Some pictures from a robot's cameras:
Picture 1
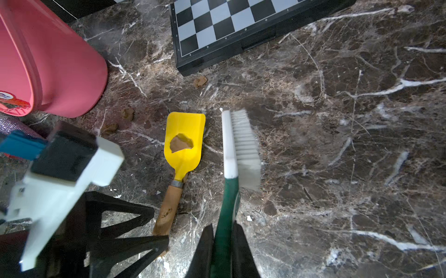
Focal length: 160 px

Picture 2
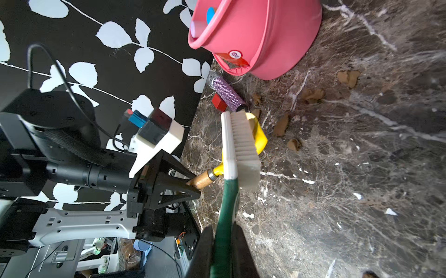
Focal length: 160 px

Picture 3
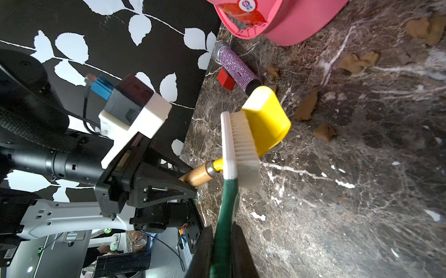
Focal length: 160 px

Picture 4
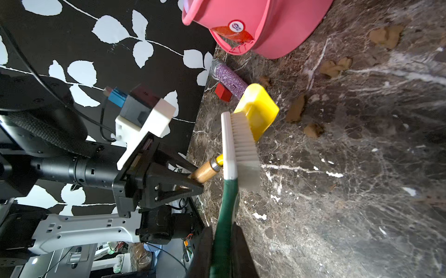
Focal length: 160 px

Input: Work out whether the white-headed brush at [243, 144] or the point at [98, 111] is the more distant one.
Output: the point at [98, 111]
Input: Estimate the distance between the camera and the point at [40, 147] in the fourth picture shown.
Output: about 16.1 cm
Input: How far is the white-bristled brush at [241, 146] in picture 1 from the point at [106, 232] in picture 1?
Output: about 19.0 cm
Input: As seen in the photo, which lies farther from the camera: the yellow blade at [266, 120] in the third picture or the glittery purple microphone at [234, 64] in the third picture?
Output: the glittery purple microphone
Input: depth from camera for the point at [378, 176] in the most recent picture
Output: about 15.2 cm
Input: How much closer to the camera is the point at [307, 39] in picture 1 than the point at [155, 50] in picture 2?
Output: 38.7 cm
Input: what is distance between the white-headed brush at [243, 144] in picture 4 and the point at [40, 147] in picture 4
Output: about 20.7 cm
